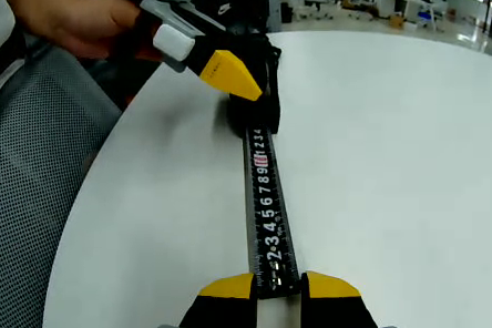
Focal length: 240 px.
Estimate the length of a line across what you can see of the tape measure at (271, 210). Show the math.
Real size ≈ 2.5 cm
Edge pixels: (248, 215), (285, 208)
Apparent size = √((285 − 248)² + (215 − 208)²) = 38 px
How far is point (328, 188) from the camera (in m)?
0.184
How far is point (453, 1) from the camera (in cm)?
335.8
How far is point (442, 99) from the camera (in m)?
0.281
